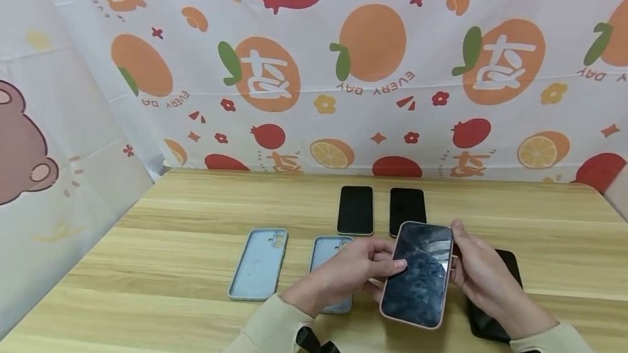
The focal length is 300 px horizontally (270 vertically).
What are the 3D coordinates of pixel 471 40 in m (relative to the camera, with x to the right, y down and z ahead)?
(0.252, -0.241, 0.463)

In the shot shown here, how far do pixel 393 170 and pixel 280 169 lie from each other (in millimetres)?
270

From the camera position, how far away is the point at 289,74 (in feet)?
1.791

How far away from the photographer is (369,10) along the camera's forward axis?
0.440 meters

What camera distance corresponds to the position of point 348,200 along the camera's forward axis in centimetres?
85.6

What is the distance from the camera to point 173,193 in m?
0.703

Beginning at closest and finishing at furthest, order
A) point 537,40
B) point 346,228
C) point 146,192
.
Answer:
point 537,40
point 146,192
point 346,228

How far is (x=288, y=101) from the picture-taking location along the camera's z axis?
0.586m

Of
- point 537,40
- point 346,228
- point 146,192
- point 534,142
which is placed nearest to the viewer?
point 537,40

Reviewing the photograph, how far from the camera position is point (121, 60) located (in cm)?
58.0

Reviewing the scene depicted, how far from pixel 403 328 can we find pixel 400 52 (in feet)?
1.548

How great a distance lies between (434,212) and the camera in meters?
0.594

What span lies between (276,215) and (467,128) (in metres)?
0.432

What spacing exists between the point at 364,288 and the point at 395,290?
4.4cm

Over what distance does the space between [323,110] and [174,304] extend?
0.441m

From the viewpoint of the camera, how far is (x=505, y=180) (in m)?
0.684

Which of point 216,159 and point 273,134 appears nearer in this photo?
point 273,134

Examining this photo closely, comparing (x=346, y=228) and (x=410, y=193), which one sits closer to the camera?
(x=410, y=193)

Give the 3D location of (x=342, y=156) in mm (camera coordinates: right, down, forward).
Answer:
(64, -50, 678)

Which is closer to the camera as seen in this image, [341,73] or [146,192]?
[341,73]

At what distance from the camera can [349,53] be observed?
19.64 inches

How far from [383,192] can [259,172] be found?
0.305m

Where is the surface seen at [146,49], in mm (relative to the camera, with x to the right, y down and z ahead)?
(-299, -252, 554)
